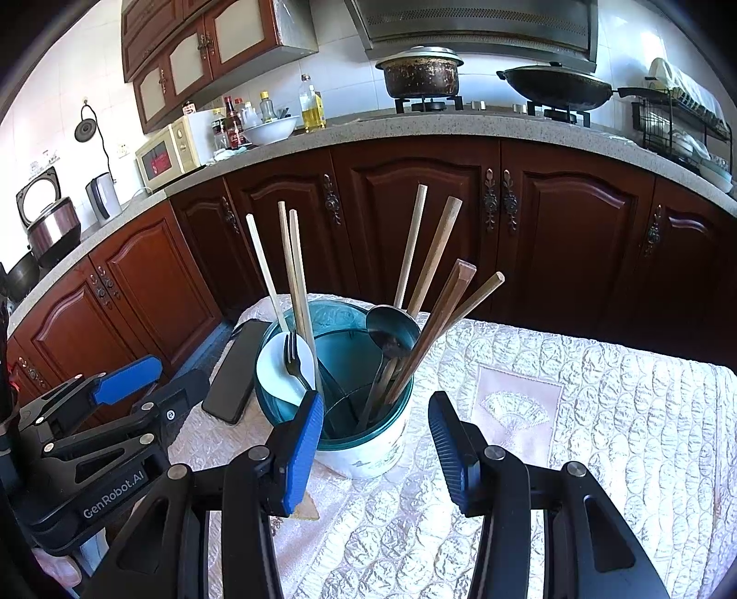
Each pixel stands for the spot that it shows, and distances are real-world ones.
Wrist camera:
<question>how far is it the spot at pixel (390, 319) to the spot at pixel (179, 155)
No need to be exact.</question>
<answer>140cm</answer>
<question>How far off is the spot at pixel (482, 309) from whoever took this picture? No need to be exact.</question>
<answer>76cm</answer>
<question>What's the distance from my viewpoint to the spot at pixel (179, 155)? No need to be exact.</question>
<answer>90cm</answer>
